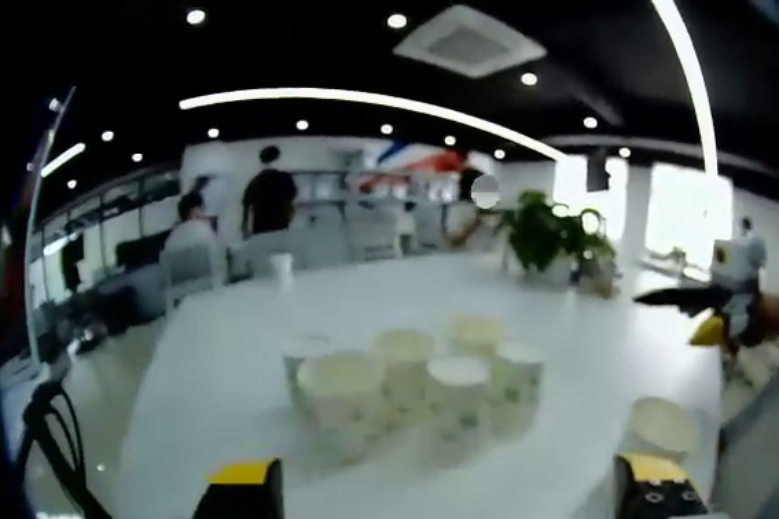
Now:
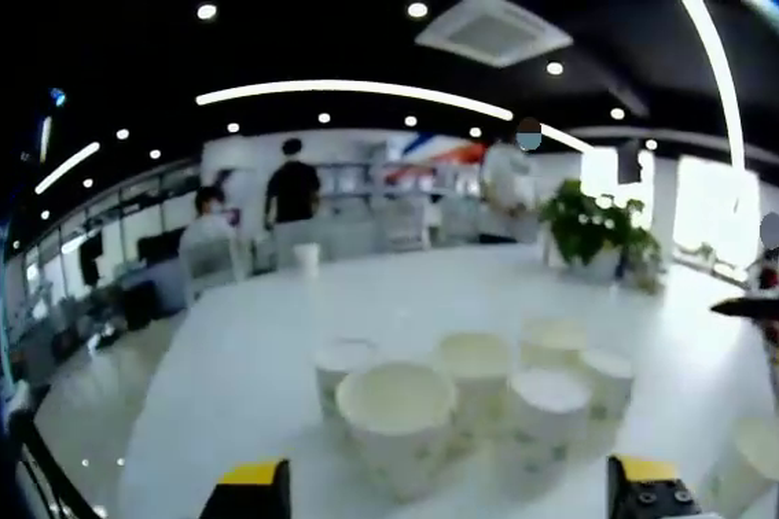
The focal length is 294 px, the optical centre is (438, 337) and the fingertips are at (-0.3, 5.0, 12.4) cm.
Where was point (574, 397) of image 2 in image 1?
[476, 376]
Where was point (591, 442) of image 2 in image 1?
[506, 420]
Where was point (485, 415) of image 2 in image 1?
[417, 395]
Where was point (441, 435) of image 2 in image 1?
[374, 406]
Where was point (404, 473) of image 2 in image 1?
[346, 434]
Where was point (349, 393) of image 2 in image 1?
[306, 372]
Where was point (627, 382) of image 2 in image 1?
[531, 367]
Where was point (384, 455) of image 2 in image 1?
[331, 421]
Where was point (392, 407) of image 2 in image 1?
[337, 381]
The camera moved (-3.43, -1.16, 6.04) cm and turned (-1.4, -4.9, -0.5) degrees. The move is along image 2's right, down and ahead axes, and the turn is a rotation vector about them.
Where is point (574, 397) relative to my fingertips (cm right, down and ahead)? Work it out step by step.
Same point in image 1: (476, 376)
Lens distortion: too large to triangulate
Depth ≈ 16.6 cm
Right of the camera ≈ 8.5 cm
Down from the camera ≈ 3.8 cm
Offset = (right, down, depth) - fingertips = (8.5, 3.8, 16.6) - (-0.3, 5.0, 12.4) = (8.8, -1.2, 4.2) cm
Between the fingers? no
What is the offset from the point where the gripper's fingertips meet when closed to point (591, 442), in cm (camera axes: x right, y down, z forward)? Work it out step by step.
Same point in image 1: (506, 420)
Lens distortion: too large to triangulate
Depth ≈ 20.6 cm
Right of the camera ≈ 12.6 cm
Down from the camera ≈ 8.7 cm
Offset = (right, down, depth) - fingertips = (12.6, 8.7, 20.6) - (-0.3, 5.0, 12.4) = (12.9, 3.7, 8.2) cm
Between the fingers? no
